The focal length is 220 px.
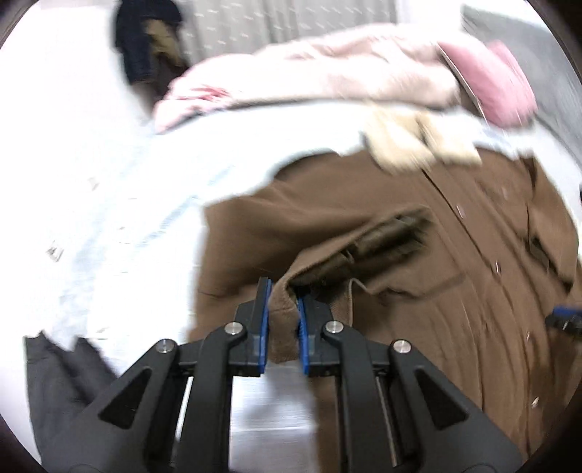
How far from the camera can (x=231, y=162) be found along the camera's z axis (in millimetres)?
429

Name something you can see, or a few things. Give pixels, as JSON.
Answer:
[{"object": "dark garment", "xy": [65, 381]}]

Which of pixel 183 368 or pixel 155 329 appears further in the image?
pixel 155 329

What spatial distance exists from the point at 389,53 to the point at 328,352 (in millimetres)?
797

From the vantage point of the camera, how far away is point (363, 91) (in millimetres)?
521

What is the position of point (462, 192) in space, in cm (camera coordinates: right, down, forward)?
(28.2, -6.3, 26.5)

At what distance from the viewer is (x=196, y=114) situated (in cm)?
66.0

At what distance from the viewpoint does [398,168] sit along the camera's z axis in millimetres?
303

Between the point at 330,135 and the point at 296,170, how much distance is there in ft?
0.548

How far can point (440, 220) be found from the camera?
0.250 meters

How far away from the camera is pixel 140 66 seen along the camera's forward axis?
103.9 centimetres

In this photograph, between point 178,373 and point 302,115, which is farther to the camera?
point 302,115

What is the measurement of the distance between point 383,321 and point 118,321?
0.345m

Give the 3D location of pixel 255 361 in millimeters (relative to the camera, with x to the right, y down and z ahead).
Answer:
(-10, 43, 65)

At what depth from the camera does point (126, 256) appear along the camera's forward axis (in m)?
0.322

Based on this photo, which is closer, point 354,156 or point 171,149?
point 354,156

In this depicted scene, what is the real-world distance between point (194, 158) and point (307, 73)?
0.422 metres

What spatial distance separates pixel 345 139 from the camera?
427 mm
